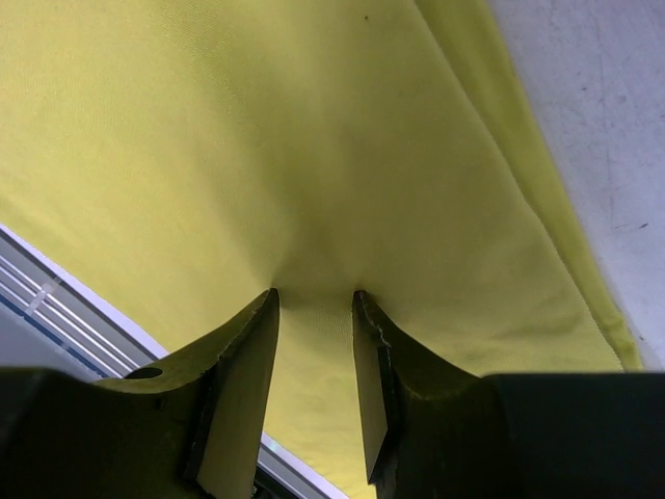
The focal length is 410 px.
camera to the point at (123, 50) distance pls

About 11.7 centimeters from the camera.

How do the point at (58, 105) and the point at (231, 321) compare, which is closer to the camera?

I'd say the point at (231, 321).

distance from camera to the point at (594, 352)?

12.2 centimeters.

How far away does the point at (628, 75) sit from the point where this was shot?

Close to 7.7 centimeters.

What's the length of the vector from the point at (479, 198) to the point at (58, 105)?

About 14.3 centimeters.

